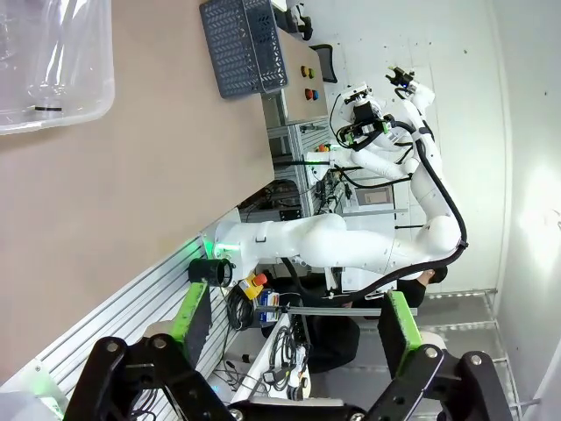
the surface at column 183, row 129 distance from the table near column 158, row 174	13.9 cm.
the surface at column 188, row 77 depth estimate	67.7 cm.
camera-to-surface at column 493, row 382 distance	7.4 cm.
